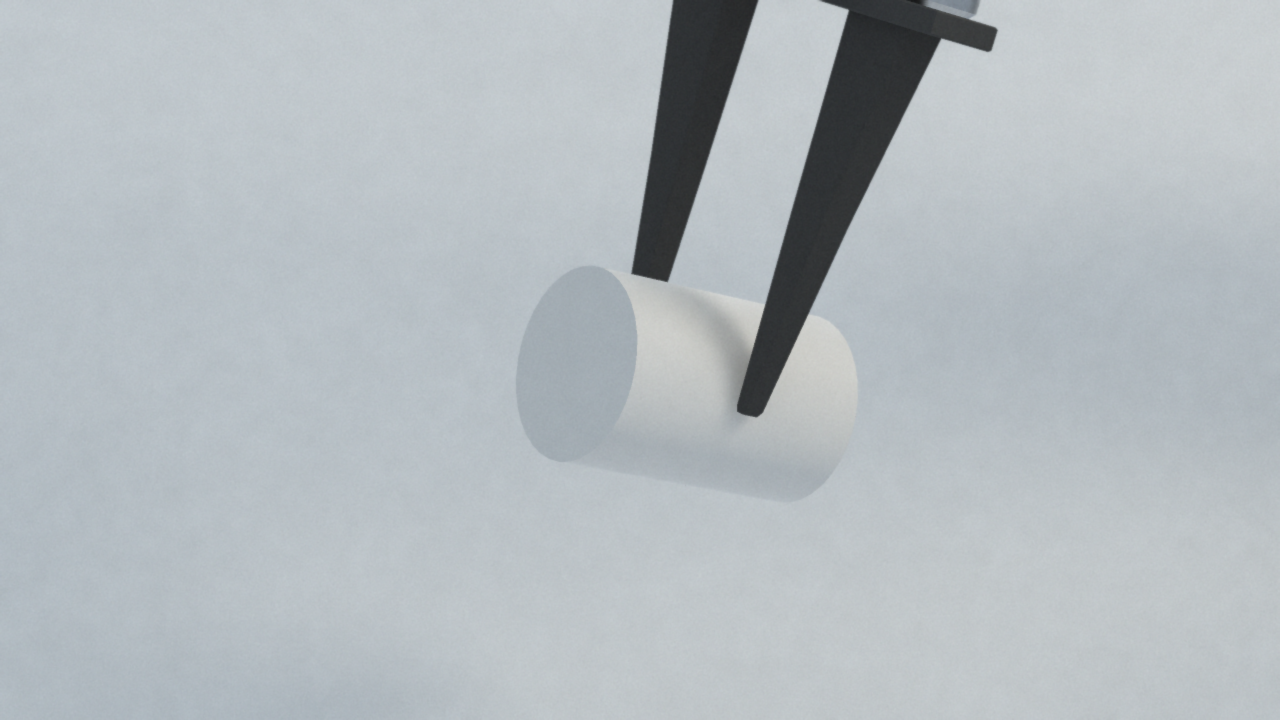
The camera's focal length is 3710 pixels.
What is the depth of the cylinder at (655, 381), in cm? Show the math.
True size: about 8.3 cm
Edge pixels: (520, 351), (853, 425)
Apparent size = sqrt((853 - 520)^2 + (425 - 351)^2) = 341 px
Distance = focal length * true size / apparent size = 3710 * 8.3 / 341 = 90.3 cm
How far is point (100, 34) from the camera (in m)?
1.25
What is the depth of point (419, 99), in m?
1.21
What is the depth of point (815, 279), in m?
0.87
